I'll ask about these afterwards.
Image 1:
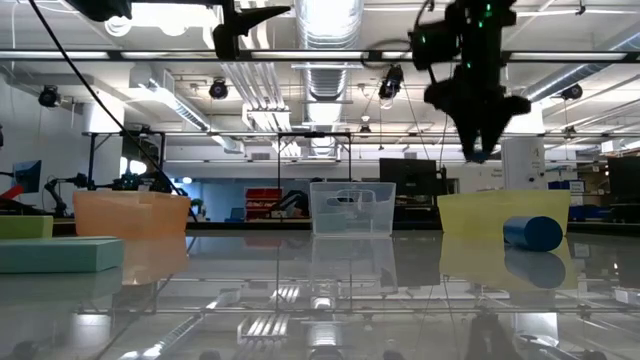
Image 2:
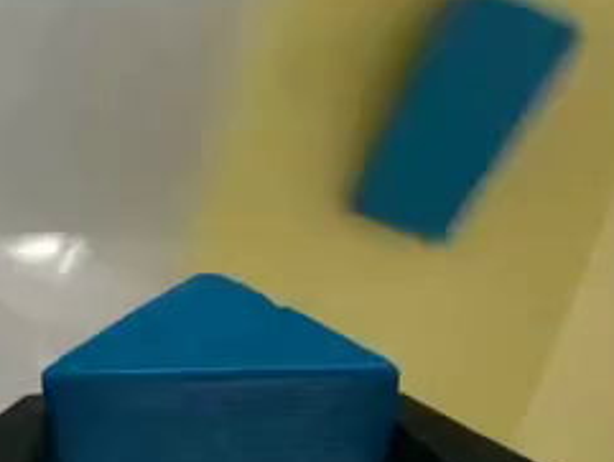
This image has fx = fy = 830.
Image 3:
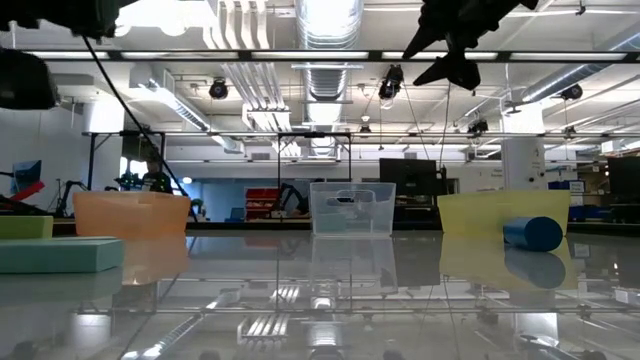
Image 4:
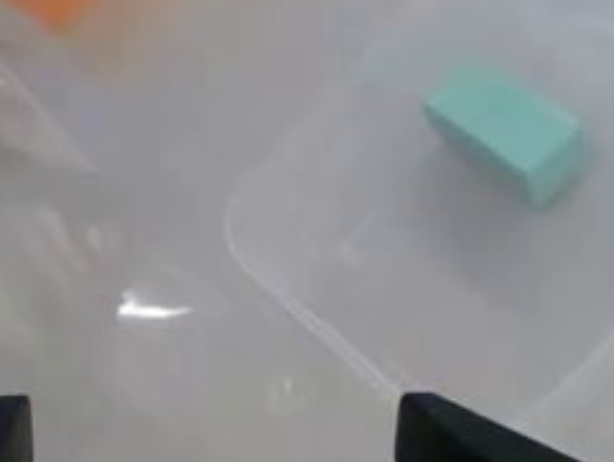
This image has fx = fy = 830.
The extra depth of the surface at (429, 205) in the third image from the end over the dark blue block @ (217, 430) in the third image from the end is 13 cm.
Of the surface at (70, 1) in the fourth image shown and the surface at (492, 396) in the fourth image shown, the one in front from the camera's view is the surface at (492, 396) in the fourth image shown.
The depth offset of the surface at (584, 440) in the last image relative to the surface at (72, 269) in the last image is -12 cm.
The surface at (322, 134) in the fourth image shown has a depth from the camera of 43 cm.
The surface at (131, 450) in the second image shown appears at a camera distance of 10 cm.
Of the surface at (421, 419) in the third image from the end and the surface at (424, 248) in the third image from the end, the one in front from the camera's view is the surface at (421, 419) in the third image from the end.
